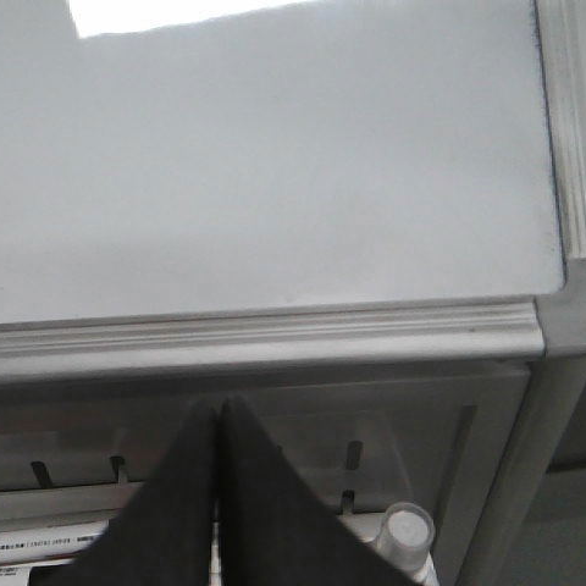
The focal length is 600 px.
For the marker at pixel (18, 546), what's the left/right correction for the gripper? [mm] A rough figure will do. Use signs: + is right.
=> -99
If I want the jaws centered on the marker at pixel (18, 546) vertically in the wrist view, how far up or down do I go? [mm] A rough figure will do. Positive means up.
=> -154
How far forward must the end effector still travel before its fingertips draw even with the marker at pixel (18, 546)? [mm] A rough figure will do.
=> 133
